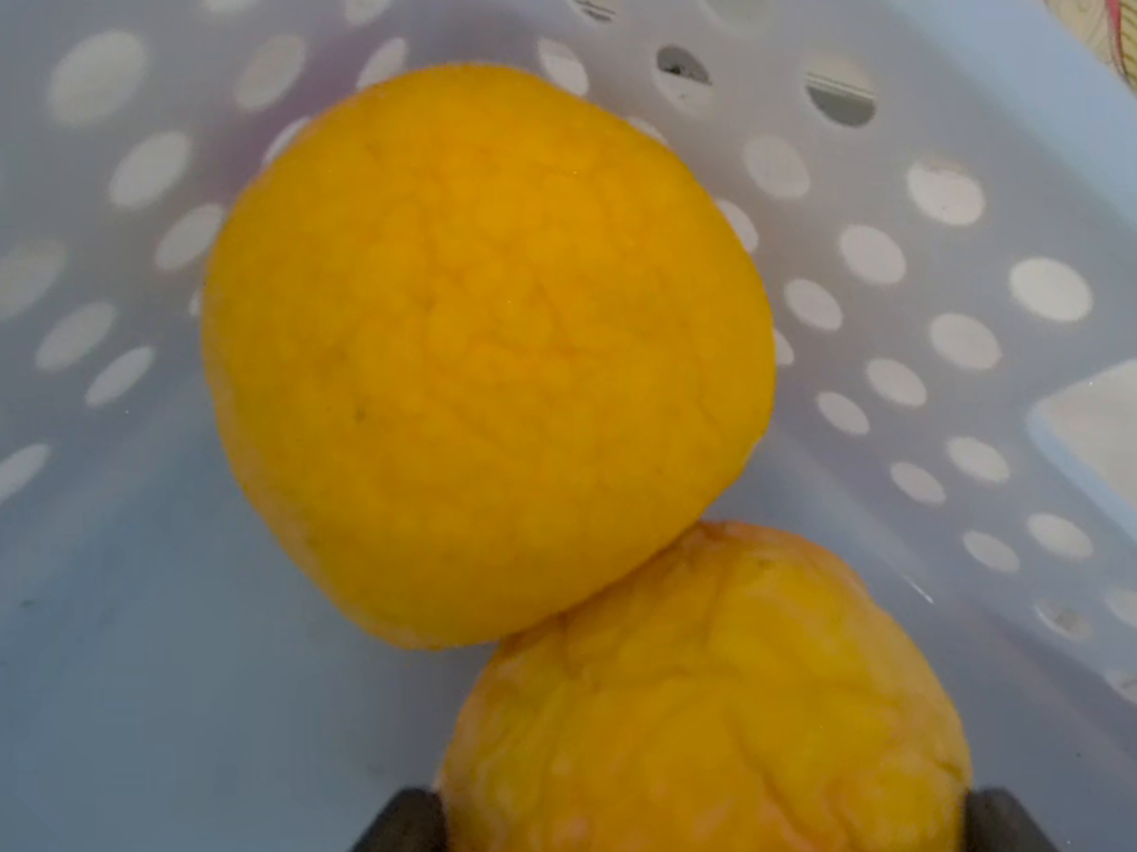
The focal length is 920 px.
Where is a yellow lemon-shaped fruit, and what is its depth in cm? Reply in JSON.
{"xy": [484, 323], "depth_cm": 8.3}
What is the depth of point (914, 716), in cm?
8.9
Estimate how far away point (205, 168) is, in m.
0.101
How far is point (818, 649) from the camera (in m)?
0.088
